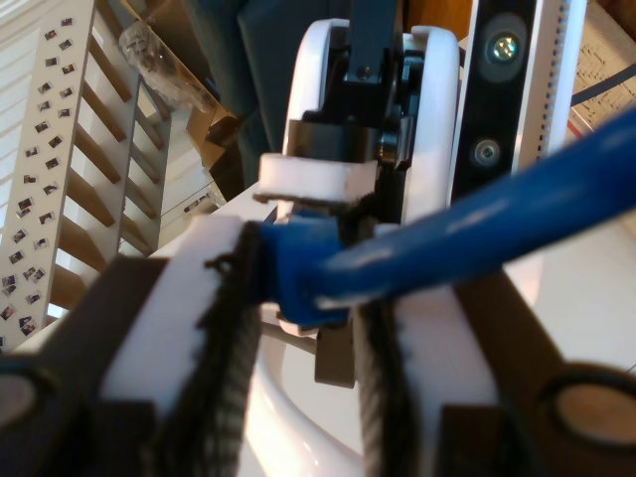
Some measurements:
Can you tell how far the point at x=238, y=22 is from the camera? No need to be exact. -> Roughly 1.8 meters from the viewpoint.
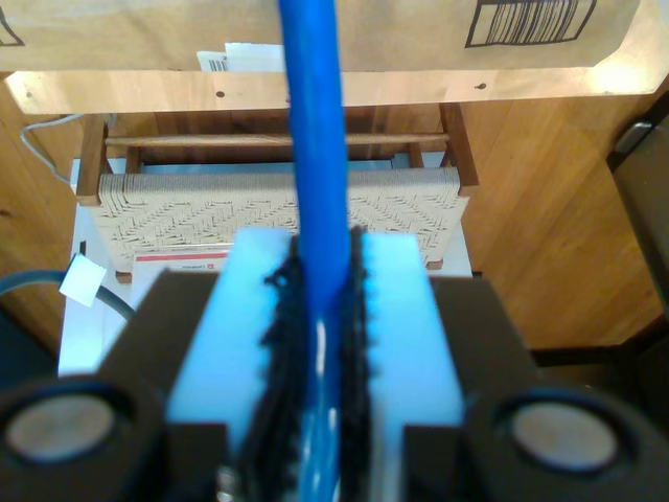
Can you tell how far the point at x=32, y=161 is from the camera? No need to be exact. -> Roughly 1.7 meters from the viewpoint.
